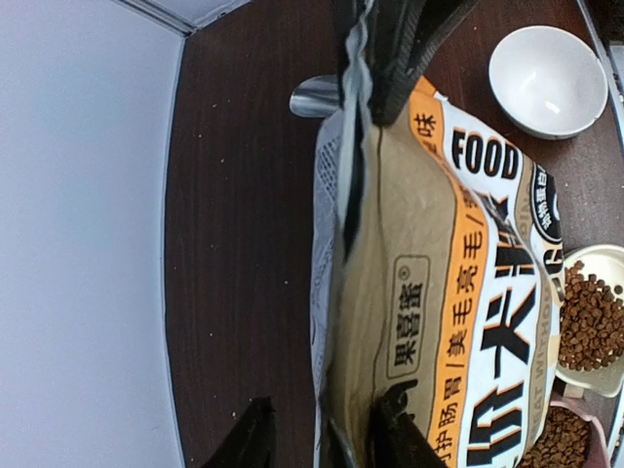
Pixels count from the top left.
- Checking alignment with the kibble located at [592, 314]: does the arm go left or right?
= right
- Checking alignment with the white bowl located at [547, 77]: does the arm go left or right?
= right
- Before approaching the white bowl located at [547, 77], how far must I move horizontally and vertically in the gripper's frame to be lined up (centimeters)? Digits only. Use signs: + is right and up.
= [23.3, 14.0]
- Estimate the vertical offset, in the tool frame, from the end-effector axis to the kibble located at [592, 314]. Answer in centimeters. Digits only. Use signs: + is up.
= -5.8
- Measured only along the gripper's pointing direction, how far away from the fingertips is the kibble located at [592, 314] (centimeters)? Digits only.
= 11.0
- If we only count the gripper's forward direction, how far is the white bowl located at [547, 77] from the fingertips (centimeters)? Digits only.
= 24.4
